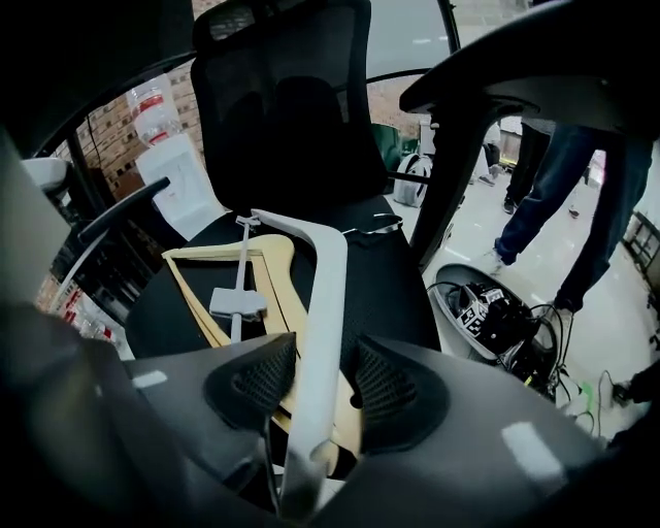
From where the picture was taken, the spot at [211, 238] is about 11.2 inches away.
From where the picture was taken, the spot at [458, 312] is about 16.4 inches away.
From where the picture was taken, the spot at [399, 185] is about 44.4 inches away.
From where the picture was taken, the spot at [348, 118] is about 9.3 inches away.
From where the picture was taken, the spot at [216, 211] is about 27.2 inches away.
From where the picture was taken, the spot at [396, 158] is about 42.1 inches away.
